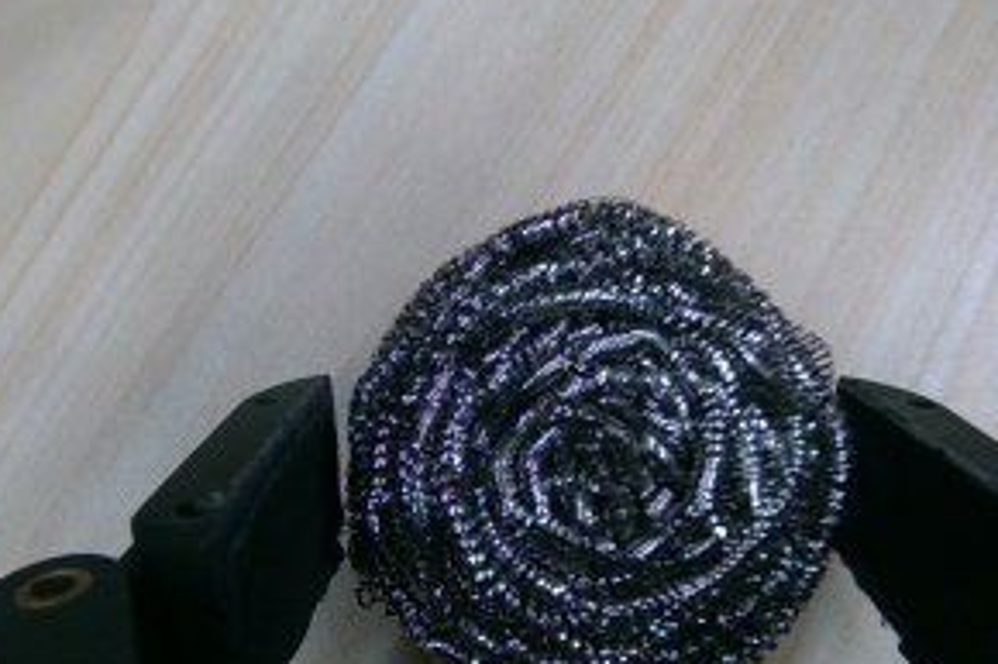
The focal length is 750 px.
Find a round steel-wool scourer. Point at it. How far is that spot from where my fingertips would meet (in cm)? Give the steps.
Where the fingertips would meet: at (580, 428), depth: about 11.4 cm
Round steel-wool scourer: at (600, 435), depth: about 7.8 cm
Ahead = object depth - fingertip depth = 7.8 - 11.4 = -3.6 cm
Right of the fingertips: about -0.1 cm
Down from the fingertips: about -0.2 cm
Distance = sqrt(ahead^2 + right^2 + down^2) = sqrt((-3.6)^2 + (-0.1)^2 + (-0.2)^2) = 3.6 cm
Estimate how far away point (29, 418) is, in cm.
11.9
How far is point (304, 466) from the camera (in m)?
0.081
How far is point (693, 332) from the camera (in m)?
0.079
